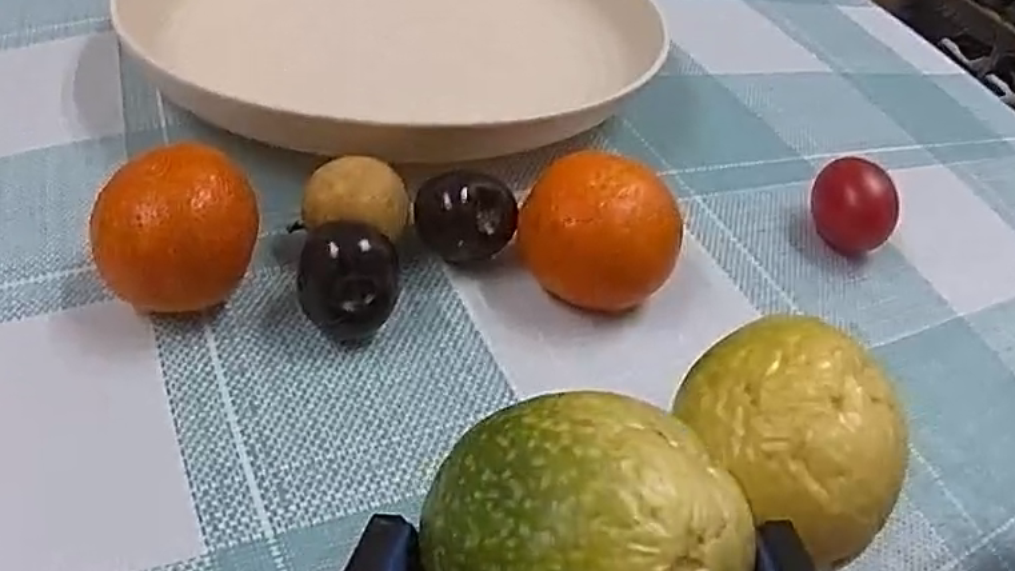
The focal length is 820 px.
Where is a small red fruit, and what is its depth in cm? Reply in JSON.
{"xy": [851, 195], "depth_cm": 27.5}
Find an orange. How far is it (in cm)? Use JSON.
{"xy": [176, 219], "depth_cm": 17.8}
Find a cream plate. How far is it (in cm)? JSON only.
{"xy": [324, 26], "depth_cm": 31.9}
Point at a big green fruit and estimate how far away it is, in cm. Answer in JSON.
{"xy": [584, 538], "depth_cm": 10.7}
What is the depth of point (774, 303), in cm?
26.2
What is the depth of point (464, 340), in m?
0.219
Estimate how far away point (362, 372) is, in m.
0.203
